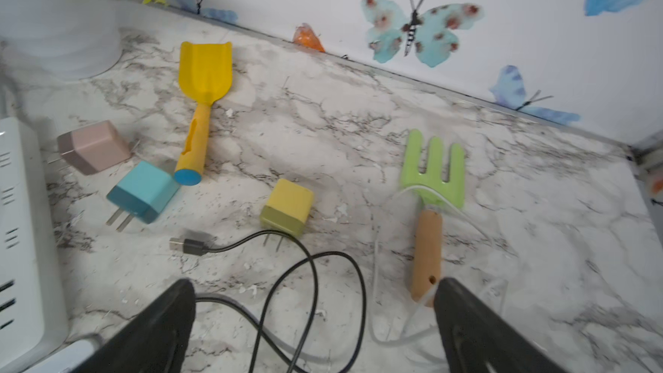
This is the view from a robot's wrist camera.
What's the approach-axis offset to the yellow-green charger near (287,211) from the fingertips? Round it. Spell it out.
thirteen centimetres

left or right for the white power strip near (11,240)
left

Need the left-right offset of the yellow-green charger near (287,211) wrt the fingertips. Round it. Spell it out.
two centimetres left

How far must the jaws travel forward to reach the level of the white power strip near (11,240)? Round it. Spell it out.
nine centimetres

